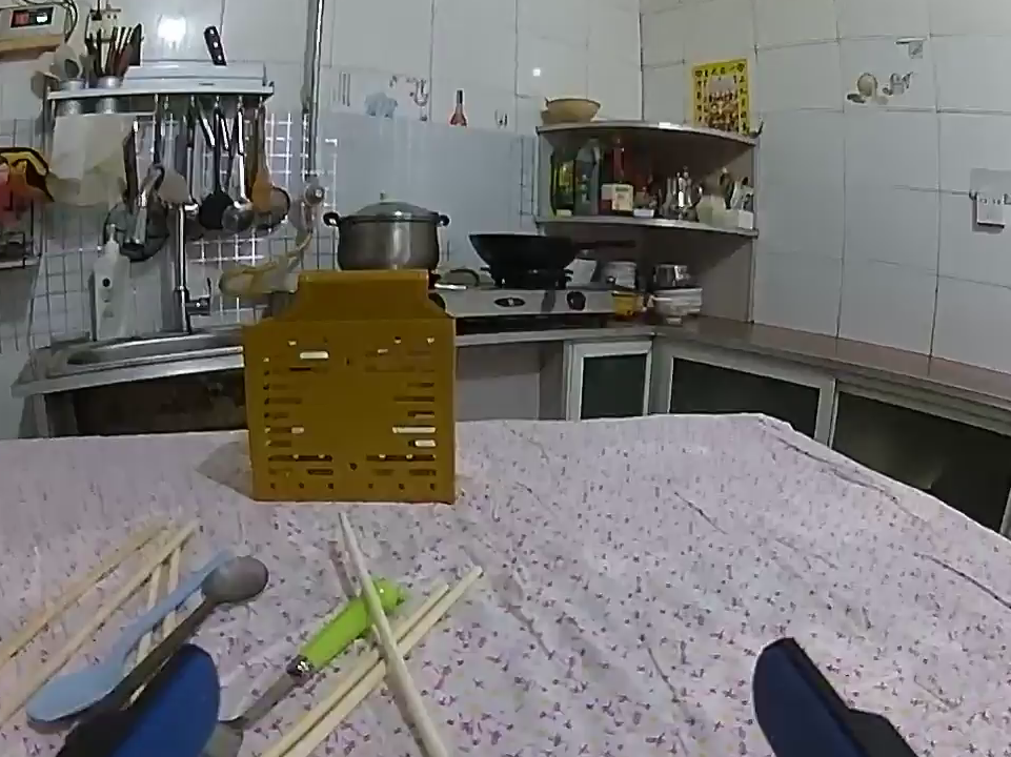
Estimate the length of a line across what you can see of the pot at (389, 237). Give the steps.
Actual size: about 23.0 cm
Edges: (338, 234), (438, 236)
Size in the image = sqrt((438 - 338)^2 + (236 - 234)^2) = 100 px
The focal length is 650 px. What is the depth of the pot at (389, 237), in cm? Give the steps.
Distance = focal length * actual size / size in the image = 650 * 23.0 / 100 = 149.5 cm
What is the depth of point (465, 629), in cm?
29.8
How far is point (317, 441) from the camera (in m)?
0.445
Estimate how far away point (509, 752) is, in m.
0.216
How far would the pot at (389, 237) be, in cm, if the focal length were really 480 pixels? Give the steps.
Distance = focal length * actual size / size in the image = 480 * 23.0 / 100 = 110.4 cm
